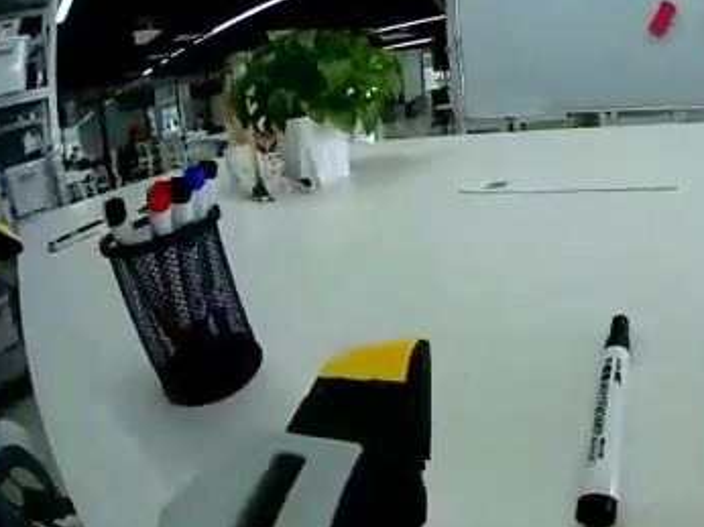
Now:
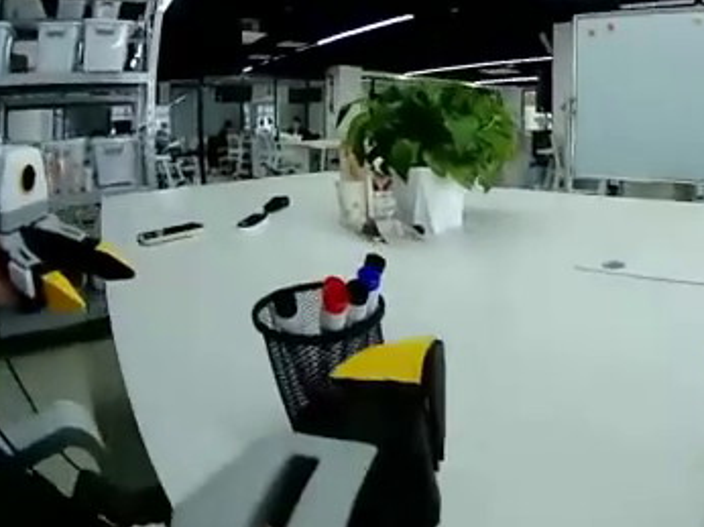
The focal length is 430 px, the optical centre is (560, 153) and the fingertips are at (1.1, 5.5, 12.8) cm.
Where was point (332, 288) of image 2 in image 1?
[160, 193]
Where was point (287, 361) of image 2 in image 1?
[130, 280]
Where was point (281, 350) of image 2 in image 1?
[123, 270]
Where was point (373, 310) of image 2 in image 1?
[204, 211]
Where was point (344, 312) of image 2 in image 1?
[168, 211]
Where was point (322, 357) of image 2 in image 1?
[159, 265]
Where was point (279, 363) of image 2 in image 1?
[126, 286]
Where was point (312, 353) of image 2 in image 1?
[147, 261]
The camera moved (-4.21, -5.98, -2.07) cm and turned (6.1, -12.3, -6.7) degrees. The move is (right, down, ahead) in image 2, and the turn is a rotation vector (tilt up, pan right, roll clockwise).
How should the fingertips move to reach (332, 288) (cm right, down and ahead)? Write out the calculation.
Same point in image 1: (160, 193)
Lens distortion: too large to triangulate
Depth ≈ 19.6 cm
Right of the camera ≈ -12.1 cm
Down from the camera ≈ 7.2 cm
From the fingertips = (right, down, depth) - fingertips = (-12.1, 7.2, 19.6) - (1.1, 5.5, 12.8) = (-13.2, 1.7, 6.8) cm
Between the fingers? no
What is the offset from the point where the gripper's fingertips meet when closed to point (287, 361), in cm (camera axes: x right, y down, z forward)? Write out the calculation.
Same point in image 1: (130, 280)
Lens distortion: too large to triangulate
Depth ≈ 18.3 cm
Right of the camera ≈ -15.2 cm
Down from the camera ≈ 11.6 cm
From the fingertips = (right, down, depth) - fingertips = (-15.2, 11.6, 18.3) - (1.1, 5.5, 12.8) = (-16.3, 6.1, 5.5) cm
Between the fingers? no
